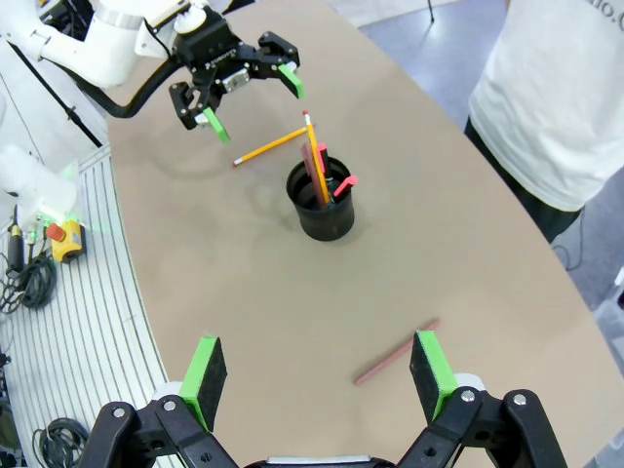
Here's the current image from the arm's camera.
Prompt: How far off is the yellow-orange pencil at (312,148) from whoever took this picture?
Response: 16.9 inches

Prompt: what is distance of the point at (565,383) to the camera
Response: 15.1 inches

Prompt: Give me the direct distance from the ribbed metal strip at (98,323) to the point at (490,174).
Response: 32.6 inches

